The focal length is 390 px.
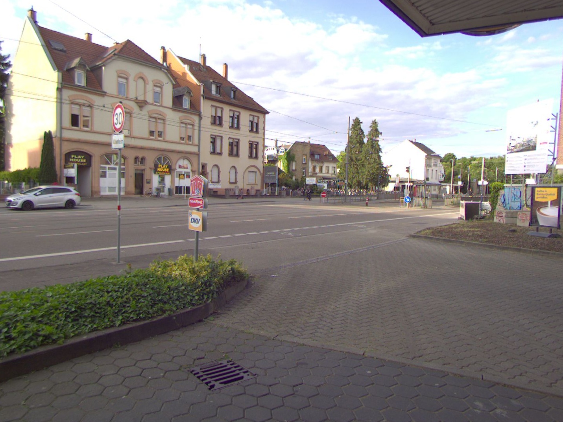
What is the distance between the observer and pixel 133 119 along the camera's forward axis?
3684 centimetres

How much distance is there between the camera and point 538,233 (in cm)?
1271

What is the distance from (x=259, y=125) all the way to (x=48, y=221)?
132 ft

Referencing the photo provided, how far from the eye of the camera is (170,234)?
13.0 m

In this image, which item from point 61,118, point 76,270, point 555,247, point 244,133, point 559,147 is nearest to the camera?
point 76,270

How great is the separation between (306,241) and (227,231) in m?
3.46

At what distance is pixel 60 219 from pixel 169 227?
5.21 meters

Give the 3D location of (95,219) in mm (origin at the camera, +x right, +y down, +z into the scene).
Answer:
(-8008, 356, 15975)

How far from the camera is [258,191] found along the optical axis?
48.6m

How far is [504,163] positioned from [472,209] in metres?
4.57

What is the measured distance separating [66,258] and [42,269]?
1.75 meters

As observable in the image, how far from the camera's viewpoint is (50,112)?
30.9 meters

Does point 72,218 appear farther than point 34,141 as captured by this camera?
No

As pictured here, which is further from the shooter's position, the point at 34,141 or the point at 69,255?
the point at 34,141

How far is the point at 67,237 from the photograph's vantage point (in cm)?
1121

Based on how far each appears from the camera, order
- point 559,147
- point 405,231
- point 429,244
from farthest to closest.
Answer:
1. point 559,147
2. point 405,231
3. point 429,244

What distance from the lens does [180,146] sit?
41.7 meters

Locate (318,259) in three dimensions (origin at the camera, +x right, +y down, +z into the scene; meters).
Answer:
(0.88, 1.12, 9.53)

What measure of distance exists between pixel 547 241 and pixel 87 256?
11610 millimetres

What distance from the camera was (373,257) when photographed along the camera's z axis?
9845 millimetres

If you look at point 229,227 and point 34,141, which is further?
point 34,141

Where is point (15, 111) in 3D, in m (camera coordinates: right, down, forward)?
(-25.98, -9.31, 35.54)

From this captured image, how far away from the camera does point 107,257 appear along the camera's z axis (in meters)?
8.49
